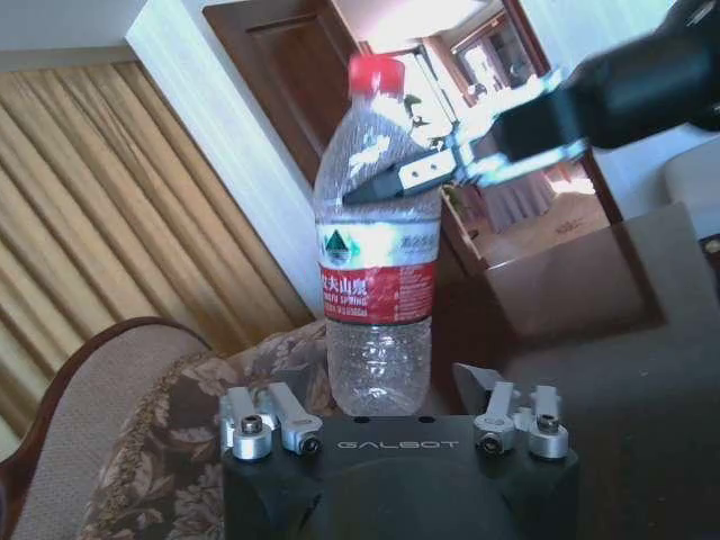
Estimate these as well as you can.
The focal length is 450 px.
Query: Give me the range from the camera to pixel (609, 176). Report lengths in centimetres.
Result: I'd estimate 222.4 cm.
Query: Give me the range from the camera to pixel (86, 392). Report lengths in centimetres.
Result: I'd estimate 140.9 cm.
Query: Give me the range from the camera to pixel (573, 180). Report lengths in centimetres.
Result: I'd estimate 386.3 cm.
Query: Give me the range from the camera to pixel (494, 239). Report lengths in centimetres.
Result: I'd estimate 371.3 cm.
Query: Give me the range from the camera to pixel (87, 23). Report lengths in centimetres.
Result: I'd estimate 195.7 cm.
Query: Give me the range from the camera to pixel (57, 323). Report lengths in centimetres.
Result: I'd estimate 192.9 cm.
